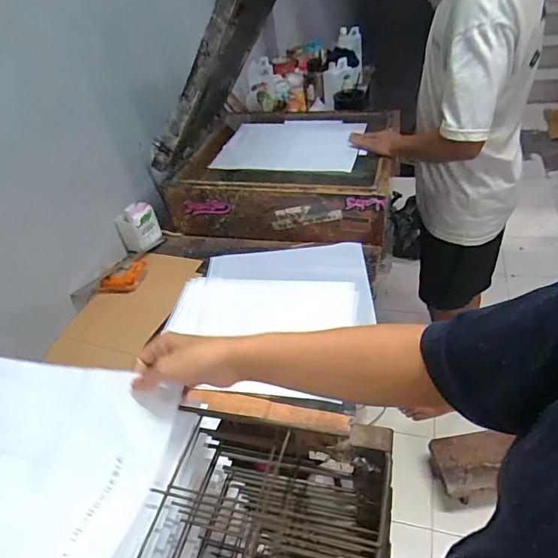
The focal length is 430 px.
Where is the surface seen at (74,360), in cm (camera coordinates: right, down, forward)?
(-43.6, 17.3, 91.9)

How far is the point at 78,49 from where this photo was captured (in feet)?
4.326

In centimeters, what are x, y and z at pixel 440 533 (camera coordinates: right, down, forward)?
(47.4, 74.7, 124.9)

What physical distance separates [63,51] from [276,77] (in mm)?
811

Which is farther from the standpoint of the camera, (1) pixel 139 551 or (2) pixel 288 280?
(2) pixel 288 280

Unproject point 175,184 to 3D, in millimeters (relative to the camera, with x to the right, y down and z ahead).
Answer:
(-266, -242, 1118)

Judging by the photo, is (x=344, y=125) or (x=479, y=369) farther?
(x=344, y=125)

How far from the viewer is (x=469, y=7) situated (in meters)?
0.908

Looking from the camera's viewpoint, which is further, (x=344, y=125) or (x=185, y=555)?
(x=344, y=125)

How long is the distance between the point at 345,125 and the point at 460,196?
0.411m

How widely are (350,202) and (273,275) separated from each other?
25.4 cm

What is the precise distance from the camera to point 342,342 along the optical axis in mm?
453

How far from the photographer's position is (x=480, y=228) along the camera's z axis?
1.105 metres

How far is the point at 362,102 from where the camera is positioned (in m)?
1.843

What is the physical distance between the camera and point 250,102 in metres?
1.528

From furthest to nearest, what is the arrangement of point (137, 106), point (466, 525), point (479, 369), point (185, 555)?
point (137, 106), point (466, 525), point (185, 555), point (479, 369)

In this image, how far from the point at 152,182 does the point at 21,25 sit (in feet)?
1.957

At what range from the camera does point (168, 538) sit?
1.536ft

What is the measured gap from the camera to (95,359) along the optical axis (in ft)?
3.041

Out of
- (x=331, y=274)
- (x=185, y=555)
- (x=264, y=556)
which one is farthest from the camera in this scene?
(x=331, y=274)

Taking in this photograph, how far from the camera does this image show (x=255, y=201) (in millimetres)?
1105

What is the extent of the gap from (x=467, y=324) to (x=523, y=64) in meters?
0.752

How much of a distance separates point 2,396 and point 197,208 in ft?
2.371
